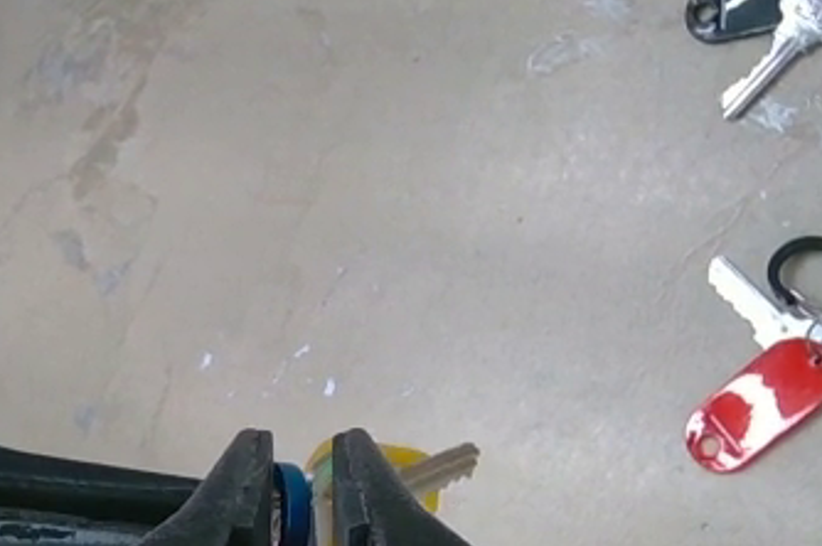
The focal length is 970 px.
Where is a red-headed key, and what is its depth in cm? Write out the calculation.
Position in the image: (793, 377)
Edges: (738, 376), (787, 432)
Span in the image = sqrt((787 - 738)**2 + (432 - 376)**2) = 74 px
True span ~ 2.1 cm
Distance = focal length * true span / span in the image = 970 * 2.1 / 74 = 27.5 cm
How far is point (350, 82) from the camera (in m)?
0.412
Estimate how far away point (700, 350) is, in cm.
29.9
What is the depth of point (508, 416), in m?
0.335
